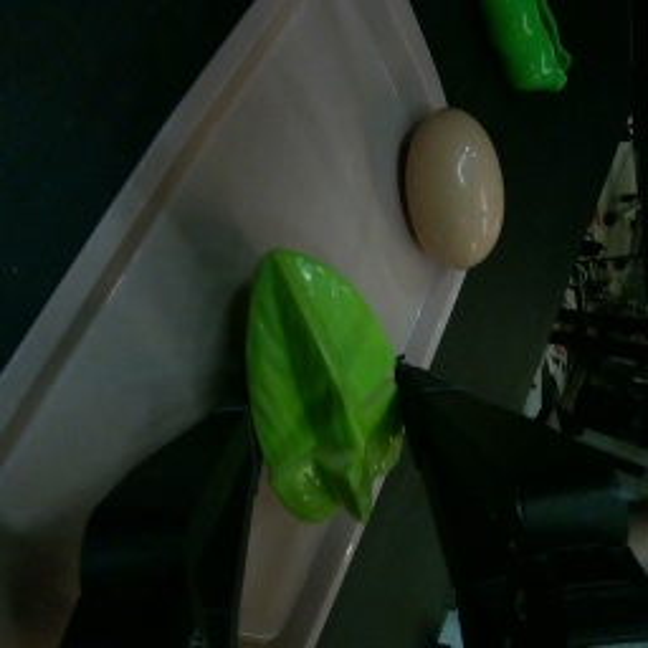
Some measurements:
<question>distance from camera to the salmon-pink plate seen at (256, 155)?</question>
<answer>Maybe 14.2 centimetres.</answer>
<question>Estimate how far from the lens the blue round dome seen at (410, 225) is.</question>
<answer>I'd need a view that shows the blue round dome, and this one doesn't.</answer>
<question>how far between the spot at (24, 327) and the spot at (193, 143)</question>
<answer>Estimated: 6.2 centimetres.</answer>
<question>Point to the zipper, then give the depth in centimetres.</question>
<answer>I can't see the zipper here.</answer>
